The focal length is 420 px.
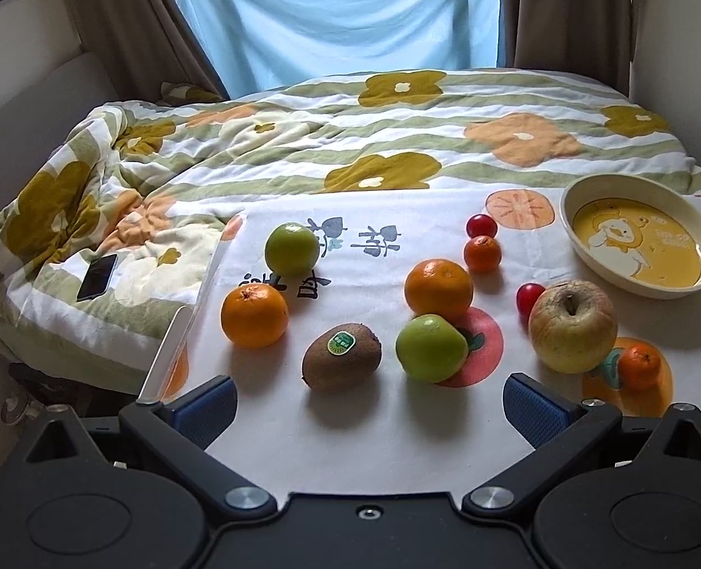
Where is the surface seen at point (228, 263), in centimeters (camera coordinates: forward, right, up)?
(45.7, -13.8, 2.4)

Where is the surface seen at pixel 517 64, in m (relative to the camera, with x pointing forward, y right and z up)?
(1.350, 0.635, 0.851)

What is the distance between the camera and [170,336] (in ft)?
1.131

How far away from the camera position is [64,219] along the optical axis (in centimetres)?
85.4

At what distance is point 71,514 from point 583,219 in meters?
0.483

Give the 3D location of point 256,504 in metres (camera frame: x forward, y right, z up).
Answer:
(0.061, -0.016, -0.036)

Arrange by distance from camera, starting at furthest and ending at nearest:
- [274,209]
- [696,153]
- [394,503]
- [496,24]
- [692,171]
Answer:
[496,24] → [696,153] → [692,171] → [274,209] → [394,503]

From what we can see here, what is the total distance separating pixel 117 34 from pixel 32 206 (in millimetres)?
1048

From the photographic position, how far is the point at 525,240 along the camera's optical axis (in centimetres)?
41.1

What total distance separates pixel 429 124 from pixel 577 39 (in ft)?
2.809

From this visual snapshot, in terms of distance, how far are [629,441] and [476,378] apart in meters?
0.237

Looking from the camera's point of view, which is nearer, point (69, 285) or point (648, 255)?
point (648, 255)

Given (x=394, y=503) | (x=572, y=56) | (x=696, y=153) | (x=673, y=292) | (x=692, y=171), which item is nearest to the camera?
(x=394, y=503)

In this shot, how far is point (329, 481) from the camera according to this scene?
273 mm

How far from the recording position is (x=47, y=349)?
72.9cm

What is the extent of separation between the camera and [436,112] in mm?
1059

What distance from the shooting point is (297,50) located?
4.962ft

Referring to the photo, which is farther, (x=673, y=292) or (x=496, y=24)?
(x=496, y=24)

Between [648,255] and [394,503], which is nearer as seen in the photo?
[394,503]

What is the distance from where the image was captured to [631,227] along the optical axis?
0.390 meters

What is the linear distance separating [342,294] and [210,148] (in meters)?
0.905

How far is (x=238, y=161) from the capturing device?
1047 millimetres

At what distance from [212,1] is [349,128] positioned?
97.5 centimetres
